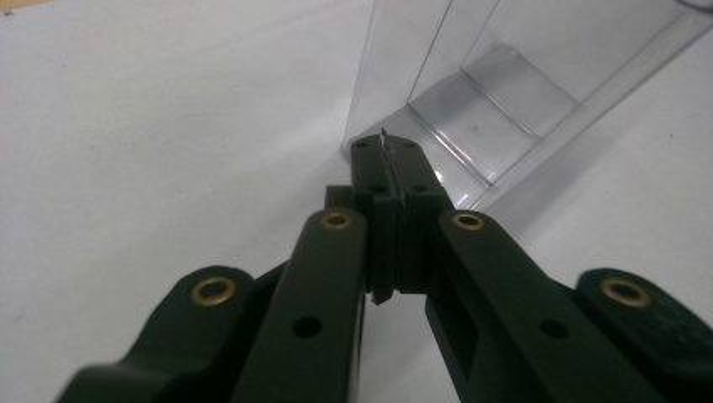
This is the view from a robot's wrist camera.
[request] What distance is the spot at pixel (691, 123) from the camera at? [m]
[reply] The camera is 0.195 m from the spot at pixel (691, 123).
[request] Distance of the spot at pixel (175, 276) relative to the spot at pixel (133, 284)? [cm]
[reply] It comes to 1.2 cm.
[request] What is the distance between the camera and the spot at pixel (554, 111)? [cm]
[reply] Its depth is about 18.1 cm.
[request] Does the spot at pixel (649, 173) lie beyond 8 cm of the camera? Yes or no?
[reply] Yes
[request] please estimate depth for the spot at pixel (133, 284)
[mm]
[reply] I'd estimate 112 mm.
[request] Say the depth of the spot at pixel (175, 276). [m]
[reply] Close to 0.115 m.
